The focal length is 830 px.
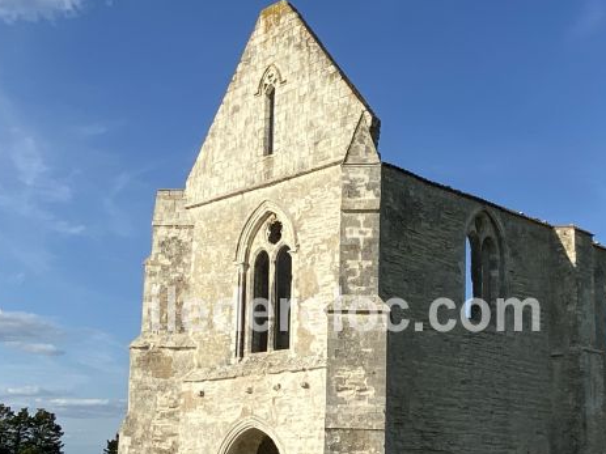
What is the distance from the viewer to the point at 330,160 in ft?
58.3

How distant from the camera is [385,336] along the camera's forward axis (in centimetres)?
1567

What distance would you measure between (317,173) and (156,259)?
544cm

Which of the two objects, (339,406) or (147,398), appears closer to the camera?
(339,406)

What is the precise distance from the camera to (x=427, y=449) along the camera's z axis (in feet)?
53.2

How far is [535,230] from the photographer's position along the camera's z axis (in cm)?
2017

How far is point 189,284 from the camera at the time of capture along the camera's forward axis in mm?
20542

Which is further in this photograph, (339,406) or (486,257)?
(486,257)

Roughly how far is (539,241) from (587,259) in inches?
56.9

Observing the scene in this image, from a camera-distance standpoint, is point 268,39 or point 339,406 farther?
point 268,39

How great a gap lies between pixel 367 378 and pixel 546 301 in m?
6.64

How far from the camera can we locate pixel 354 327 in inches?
623

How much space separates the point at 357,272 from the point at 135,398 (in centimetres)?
708

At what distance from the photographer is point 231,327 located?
19.1 meters

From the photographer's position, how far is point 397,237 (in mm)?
17044

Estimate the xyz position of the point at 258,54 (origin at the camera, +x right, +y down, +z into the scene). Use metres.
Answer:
(-1.02, -4.05, 20.40)

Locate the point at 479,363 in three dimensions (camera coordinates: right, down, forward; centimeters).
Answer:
(386, 297, 1780)

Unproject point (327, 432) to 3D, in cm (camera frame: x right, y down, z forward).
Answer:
(47, 381, 1517)

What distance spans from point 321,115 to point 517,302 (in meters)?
6.24

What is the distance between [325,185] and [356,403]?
483cm

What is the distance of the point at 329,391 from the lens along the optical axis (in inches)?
605
